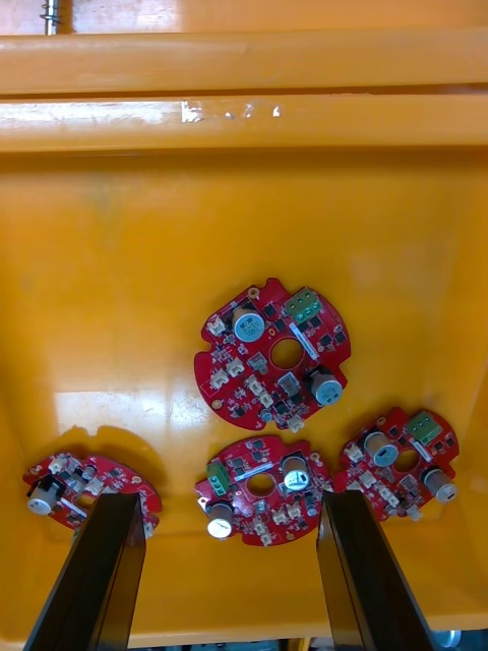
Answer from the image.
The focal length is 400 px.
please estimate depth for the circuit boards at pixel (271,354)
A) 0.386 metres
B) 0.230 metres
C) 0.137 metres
B) 0.230 metres
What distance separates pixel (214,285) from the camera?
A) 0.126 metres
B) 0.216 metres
B) 0.216 metres
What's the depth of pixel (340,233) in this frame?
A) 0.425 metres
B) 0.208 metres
B) 0.208 metres
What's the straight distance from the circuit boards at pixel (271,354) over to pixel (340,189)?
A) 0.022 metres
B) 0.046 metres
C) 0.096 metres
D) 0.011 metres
C) 0.096 metres
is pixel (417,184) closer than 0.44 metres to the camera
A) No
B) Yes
B) Yes
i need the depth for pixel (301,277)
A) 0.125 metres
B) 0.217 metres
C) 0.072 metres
B) 0.217 metres
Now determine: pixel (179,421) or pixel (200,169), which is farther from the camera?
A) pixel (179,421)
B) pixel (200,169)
A) pixel (179,421)
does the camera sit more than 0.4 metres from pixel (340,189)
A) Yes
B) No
B) No
